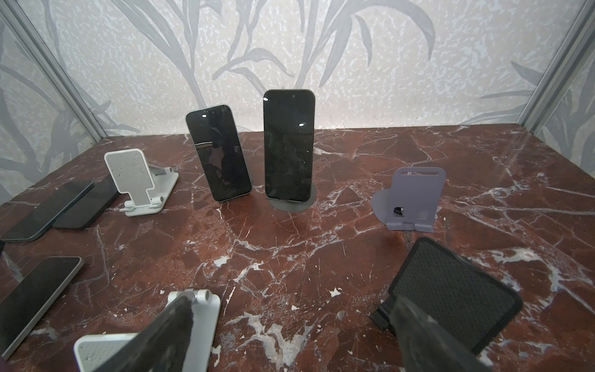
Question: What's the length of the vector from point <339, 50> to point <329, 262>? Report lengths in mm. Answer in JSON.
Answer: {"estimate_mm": 432}

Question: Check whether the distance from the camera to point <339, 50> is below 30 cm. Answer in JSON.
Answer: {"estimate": false}

